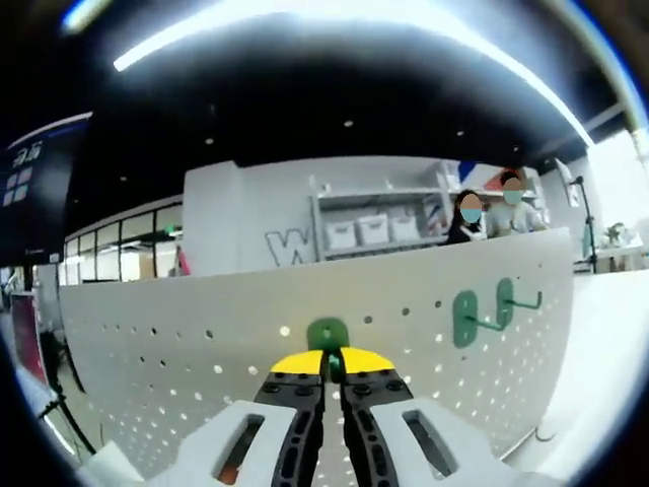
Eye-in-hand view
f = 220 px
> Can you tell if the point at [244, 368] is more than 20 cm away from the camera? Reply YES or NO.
NO
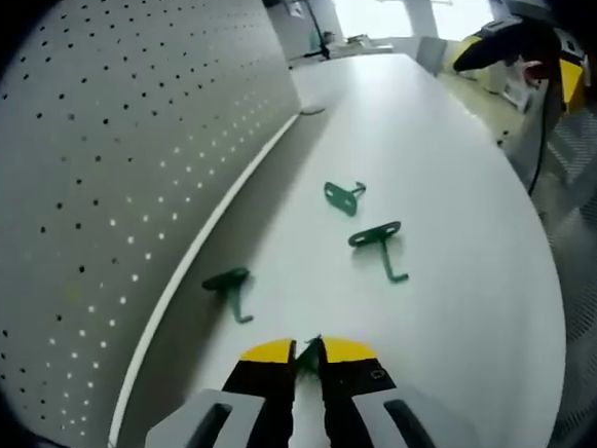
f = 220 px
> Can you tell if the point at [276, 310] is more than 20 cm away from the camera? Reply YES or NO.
NO
